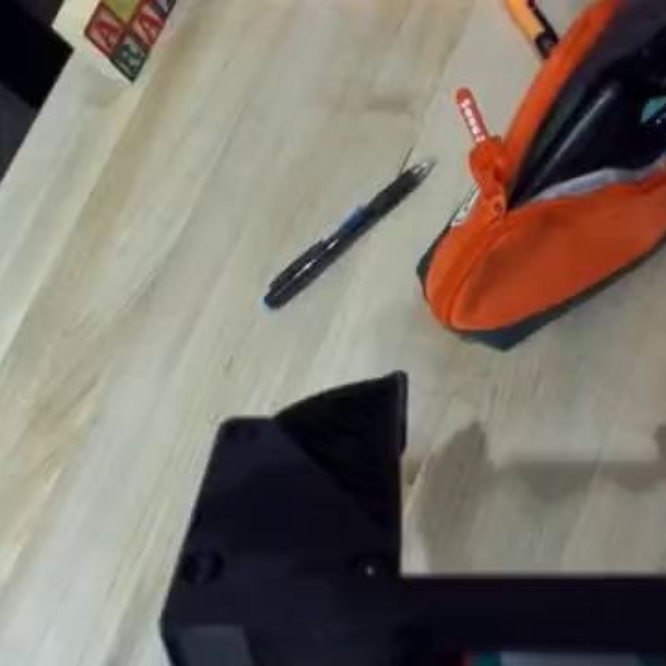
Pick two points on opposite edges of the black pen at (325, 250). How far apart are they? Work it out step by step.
Actual span ≈ 14.1 cm
Endpoints: (265, 304), (427, 161)
Apparent span = √((427 − 265)² + (304 − 161)²) = 216 px
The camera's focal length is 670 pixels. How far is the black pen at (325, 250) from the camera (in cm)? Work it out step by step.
Distance = focal length × actual span ÷ apparent span = 670 × 14.1 ÷ 216 = 43.7 cm
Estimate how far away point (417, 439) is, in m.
0.399
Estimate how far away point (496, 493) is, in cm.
38.0
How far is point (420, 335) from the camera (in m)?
0.416
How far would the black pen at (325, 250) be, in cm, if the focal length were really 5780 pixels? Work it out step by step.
Distance = focal length × actual span ÷ apparent span = 5780 × 14.1 ÷ 216 = 377.3 cm
